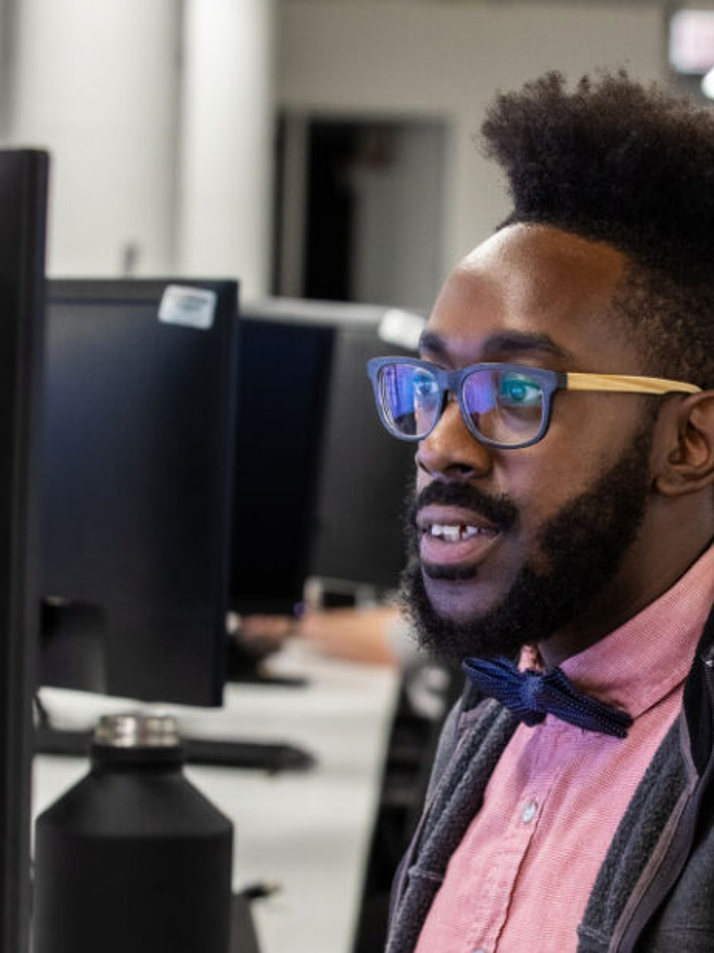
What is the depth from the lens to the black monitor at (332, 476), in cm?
381.7
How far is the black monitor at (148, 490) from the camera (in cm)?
244.0
